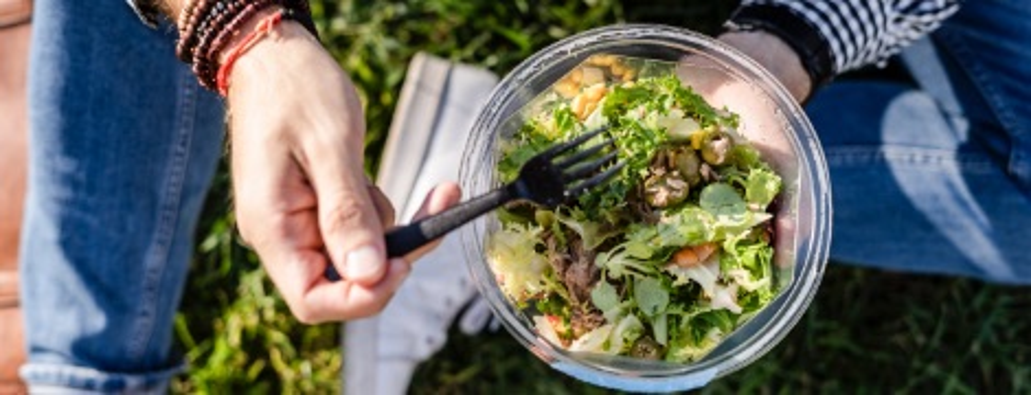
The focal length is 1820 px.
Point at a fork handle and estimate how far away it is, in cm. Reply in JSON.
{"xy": [442, 222], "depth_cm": 85.1}
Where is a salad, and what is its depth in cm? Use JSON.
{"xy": [639, 220], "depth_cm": 89.6}
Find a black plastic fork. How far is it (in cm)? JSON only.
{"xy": [527, 185], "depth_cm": 87.4}
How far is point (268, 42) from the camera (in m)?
0.89
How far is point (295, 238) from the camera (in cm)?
86.3
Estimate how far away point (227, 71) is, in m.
0.91
